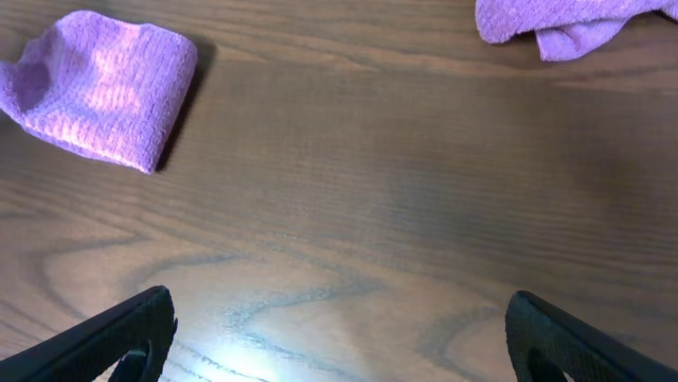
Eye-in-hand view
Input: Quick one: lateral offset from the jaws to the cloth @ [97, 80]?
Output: 211 mm left.
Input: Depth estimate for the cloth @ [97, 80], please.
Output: 299 mm.
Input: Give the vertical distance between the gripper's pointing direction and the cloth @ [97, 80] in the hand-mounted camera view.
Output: 34 mm up.
